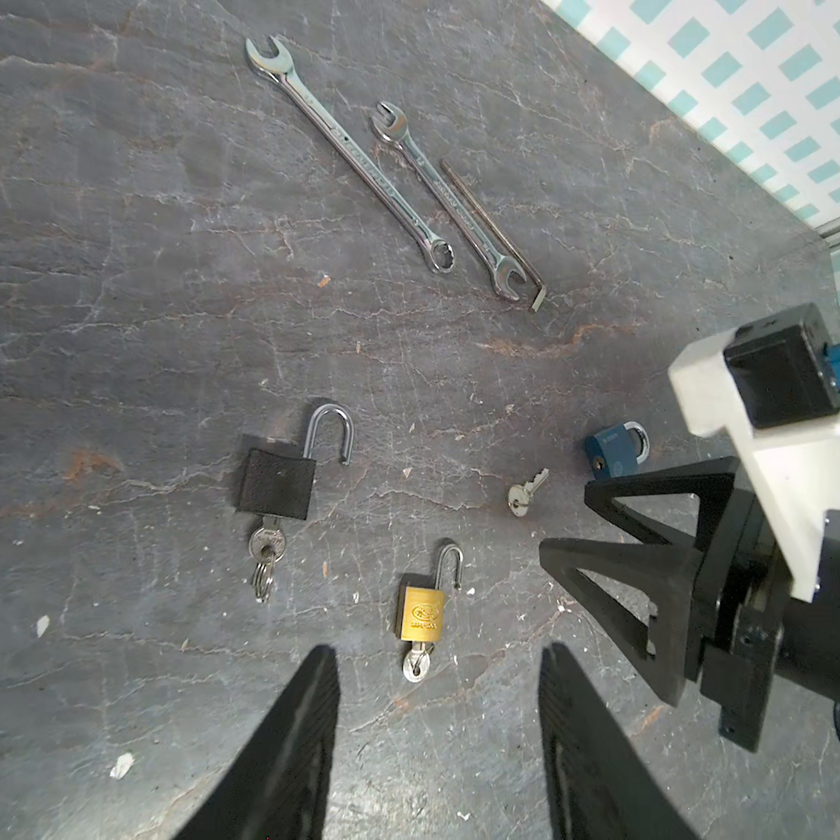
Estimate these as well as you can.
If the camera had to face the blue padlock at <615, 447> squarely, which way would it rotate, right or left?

right

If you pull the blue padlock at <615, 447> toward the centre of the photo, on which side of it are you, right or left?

left

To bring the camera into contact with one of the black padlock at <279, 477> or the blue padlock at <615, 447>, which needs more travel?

the blue padlock

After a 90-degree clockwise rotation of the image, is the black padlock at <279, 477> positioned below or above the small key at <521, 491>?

above

